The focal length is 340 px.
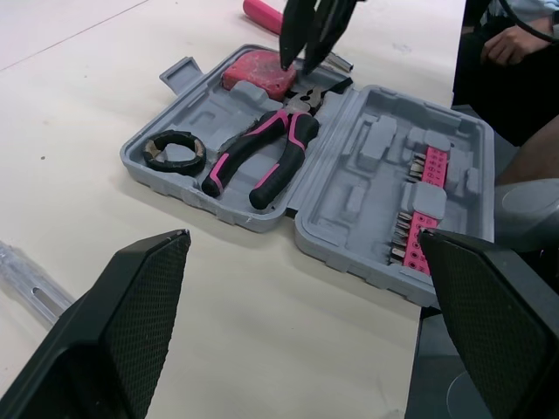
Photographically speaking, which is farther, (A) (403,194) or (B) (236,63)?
(B) (236,63)

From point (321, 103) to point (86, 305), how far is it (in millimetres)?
282

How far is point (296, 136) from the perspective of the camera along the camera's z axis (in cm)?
25.3

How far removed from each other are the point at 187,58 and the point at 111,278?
0.270 meters

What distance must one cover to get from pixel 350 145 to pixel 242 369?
180mm

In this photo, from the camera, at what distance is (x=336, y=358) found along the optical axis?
0.586 ft

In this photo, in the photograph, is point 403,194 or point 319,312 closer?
point 319,312

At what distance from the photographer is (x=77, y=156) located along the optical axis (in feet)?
0.830

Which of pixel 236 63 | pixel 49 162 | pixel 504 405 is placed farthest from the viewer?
pixel 236 63

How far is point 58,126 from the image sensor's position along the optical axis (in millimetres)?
272

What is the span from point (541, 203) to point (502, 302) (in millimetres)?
372

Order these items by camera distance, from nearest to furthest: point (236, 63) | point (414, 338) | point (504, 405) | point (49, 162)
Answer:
point (504, 405) < point (414, 338) < point (49, 162) < point (236, 63)

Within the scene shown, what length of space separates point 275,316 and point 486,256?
5.39 inches

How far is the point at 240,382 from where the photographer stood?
0.167 metres

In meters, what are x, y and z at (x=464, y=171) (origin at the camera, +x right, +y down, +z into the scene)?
(0.147, -0.030, 0.265)

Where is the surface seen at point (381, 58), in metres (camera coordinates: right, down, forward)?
(0.127, -0.183, 0.413)

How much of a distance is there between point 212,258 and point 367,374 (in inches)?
4.24

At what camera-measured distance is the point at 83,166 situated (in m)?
0.247

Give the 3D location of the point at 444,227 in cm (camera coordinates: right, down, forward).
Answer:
(11.3, 1.2, 22.8)

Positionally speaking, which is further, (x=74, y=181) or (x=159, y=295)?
(x=74, y=181)

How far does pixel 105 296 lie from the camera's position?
2.45 inches

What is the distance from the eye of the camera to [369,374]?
17.6 centimetres

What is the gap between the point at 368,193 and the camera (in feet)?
0.796
